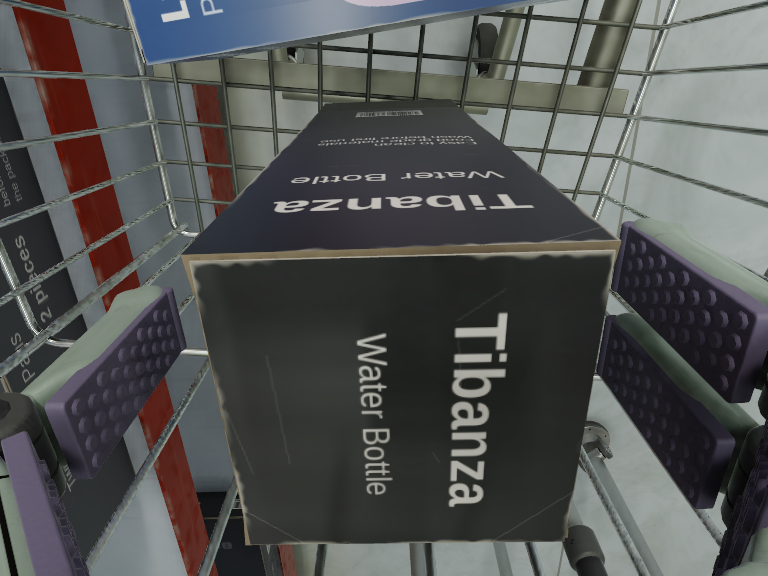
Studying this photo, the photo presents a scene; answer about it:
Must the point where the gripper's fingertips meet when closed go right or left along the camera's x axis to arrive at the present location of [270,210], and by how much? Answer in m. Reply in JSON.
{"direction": "left", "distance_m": 0.029}

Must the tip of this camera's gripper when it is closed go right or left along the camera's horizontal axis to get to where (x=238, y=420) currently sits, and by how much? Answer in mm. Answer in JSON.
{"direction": "left", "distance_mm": 35}

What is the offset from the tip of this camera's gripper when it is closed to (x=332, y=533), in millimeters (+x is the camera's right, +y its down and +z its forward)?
(-15, 56, -2)

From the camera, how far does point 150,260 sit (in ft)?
2.436

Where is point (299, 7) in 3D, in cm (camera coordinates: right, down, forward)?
(-3.7, -12.3, 22.1)

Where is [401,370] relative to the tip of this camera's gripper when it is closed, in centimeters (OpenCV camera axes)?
(0.1, 1.0, -2.4)

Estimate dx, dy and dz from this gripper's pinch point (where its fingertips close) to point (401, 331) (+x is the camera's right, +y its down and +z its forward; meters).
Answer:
(0.001, 0.002, -0.028)

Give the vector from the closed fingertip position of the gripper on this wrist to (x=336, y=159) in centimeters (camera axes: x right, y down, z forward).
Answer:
(-1.8, -5.0, 4.0)

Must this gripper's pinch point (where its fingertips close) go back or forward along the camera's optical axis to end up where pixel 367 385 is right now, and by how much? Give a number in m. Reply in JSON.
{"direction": "back", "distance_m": 0.022}

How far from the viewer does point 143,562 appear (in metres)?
0.576

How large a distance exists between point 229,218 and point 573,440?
0.093 metres

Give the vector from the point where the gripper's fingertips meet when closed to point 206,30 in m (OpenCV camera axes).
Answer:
(-0.081, -0.122, 0.095)

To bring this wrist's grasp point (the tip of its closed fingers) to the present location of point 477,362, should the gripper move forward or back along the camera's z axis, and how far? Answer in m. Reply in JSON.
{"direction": "back", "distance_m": 0.025}

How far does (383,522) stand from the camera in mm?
127

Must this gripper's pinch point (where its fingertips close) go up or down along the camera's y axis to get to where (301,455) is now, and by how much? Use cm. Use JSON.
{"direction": "down", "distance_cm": 3.2}

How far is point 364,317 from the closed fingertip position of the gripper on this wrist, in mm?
30

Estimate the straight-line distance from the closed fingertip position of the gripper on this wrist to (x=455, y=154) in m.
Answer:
0.070

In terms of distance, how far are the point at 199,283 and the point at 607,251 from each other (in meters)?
0.078

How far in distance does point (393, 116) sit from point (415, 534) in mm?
205

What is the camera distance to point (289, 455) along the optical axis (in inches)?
4.63
